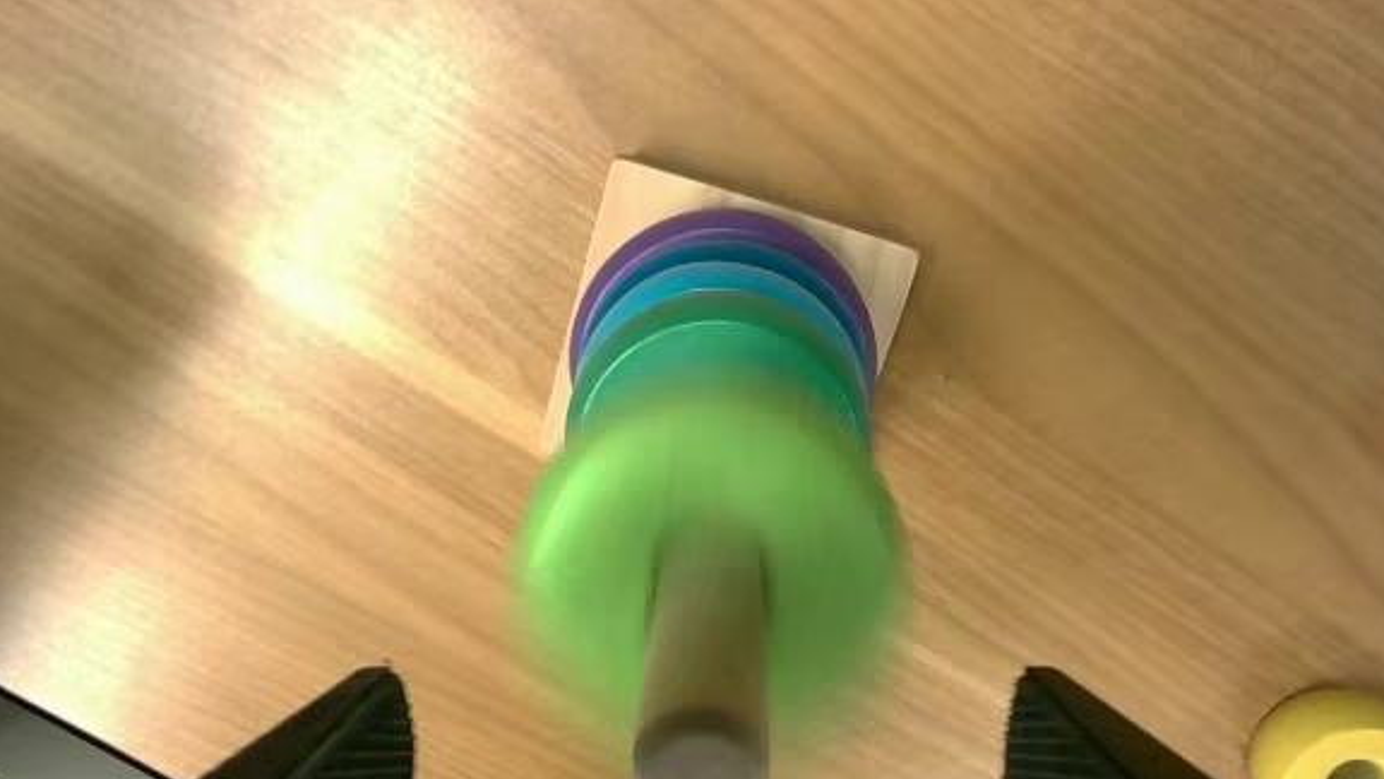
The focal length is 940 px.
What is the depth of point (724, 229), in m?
0.22
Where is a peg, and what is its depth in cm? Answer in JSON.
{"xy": [710, 676], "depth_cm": 9.6}
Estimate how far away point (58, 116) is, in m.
0.26
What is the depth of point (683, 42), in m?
0.25
